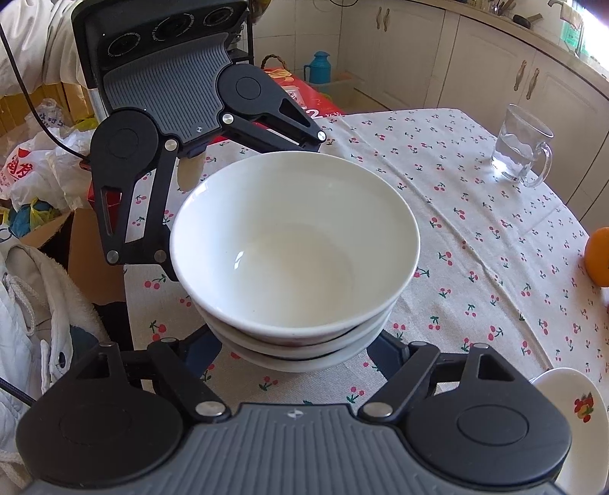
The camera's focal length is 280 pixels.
The estimated distance from the red box at column 304, row 99 to the surface at column 399, row 86 is 1.134 m.
The distance from the camera to the surface at column 405, row 45 is 1.031 m.
The surface at column 399, row 86 lies at roughly 1.229 m from the camera.
Of the surface at column 533, row 272 and the red box at column 304, row 99, the more remote from the camera is the red box at column 304, row 99.
